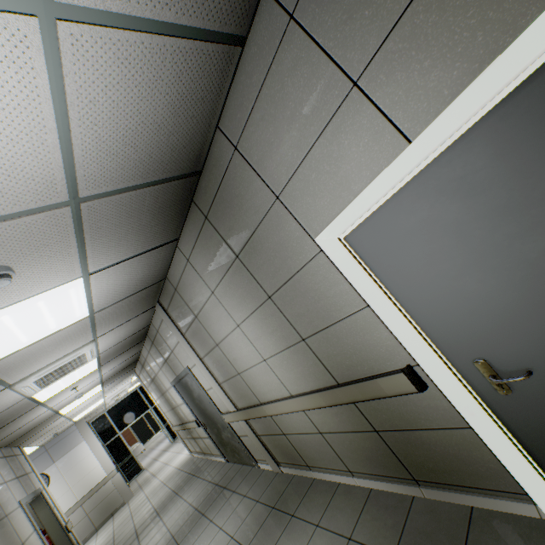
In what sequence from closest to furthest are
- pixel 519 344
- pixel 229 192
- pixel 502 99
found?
pixel 502 99, pixel 519 344, pixel 229 192

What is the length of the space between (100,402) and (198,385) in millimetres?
7018

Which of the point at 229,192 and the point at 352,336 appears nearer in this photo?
the point at 352,336

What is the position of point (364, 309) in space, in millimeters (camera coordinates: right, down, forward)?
(633, 254, 1866)

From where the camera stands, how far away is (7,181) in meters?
1.33

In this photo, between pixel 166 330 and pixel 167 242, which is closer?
pixel 167 242

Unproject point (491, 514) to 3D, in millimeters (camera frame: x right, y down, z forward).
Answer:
(1485, 1641, 1846)

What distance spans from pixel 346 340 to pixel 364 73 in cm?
168

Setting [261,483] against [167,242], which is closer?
[167,242]

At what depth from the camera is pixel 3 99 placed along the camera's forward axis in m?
1.07

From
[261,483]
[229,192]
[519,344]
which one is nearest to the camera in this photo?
[519,344]

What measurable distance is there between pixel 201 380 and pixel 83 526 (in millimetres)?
8819

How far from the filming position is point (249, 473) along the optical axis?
491 cm

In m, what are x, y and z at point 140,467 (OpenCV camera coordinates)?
(-6.13, 9.00, 12.61)

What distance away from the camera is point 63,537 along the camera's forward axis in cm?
593

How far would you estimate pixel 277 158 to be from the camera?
180 centimetres

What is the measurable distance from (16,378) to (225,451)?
4196 mm

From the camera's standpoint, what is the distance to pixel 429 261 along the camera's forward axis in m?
1.44

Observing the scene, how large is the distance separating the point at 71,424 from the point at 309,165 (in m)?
12.2

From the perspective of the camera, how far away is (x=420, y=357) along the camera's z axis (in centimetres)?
171

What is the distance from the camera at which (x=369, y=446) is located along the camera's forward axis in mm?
2500

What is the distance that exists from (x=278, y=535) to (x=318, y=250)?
3.32 m

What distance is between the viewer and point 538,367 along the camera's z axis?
4.34ft
